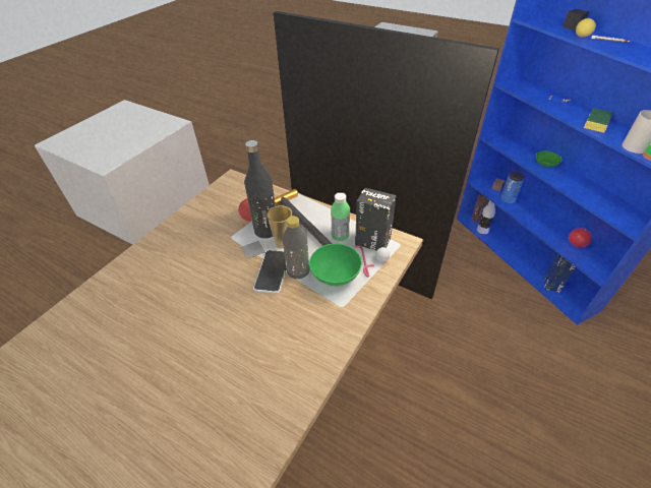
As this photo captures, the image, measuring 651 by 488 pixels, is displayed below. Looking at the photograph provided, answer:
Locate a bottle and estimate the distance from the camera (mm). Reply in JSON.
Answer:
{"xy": [258, 191], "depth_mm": 1102}

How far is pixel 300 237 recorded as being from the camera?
1.019 meters

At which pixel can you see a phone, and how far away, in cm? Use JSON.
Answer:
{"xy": [271, 272], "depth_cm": 111.9}

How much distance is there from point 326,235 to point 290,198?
0.202 meters

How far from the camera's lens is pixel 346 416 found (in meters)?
1.541

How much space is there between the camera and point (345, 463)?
1427mm

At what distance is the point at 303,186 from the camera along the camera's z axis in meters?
1.888

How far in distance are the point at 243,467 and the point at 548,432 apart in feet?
3.999

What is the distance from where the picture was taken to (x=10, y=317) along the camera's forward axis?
6.229ft

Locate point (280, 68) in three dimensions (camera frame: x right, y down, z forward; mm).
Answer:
(-170, -660, 1539)

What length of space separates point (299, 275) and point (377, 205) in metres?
0.278

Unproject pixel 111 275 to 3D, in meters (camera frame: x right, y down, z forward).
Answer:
(-0.596, 0.086, 1.139)

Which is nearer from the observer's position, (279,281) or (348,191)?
(279,281)

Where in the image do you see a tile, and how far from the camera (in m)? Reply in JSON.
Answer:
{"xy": [253, 249], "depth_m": 1.192}

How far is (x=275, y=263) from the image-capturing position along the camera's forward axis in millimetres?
1142

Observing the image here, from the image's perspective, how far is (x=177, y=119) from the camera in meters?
2.218

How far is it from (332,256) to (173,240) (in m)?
0.486

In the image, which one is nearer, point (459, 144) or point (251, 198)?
point (251, 198)

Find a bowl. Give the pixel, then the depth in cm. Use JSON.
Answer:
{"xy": [336, 264], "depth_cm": 113.9}

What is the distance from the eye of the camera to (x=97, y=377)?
92.2 centimetres

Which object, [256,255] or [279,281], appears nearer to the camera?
[279,281]
